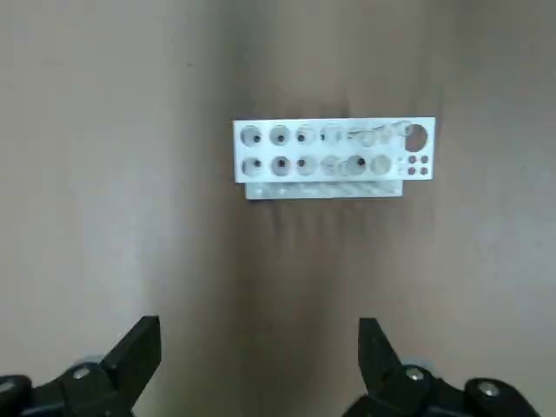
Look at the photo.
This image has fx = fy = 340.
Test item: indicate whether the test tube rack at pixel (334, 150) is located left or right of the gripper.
right
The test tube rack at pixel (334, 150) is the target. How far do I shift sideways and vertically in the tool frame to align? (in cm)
6.6 to the right, 9.2 up
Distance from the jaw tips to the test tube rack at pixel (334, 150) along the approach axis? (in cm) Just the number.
23.3
